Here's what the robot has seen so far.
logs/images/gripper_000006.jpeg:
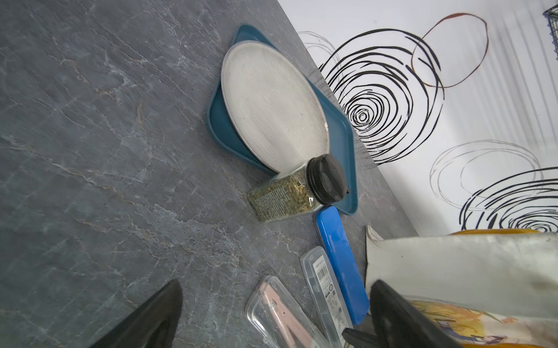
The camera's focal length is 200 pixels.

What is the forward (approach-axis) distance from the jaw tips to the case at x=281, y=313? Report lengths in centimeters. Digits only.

6.3

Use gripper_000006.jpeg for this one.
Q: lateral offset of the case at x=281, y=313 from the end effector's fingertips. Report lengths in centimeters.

0.4 right

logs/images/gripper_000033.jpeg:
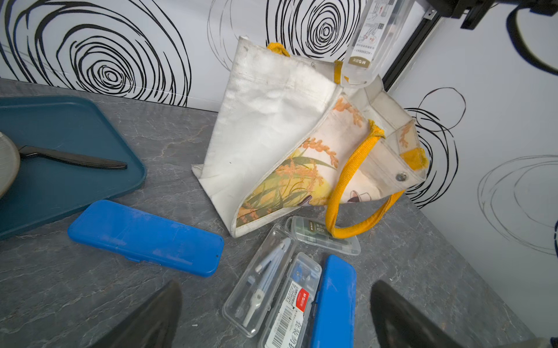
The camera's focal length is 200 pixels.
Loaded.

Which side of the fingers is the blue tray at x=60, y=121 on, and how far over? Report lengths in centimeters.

33.3 left

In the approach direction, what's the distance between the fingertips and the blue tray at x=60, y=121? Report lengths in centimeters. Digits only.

24.0

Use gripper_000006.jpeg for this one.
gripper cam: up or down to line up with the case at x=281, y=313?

down

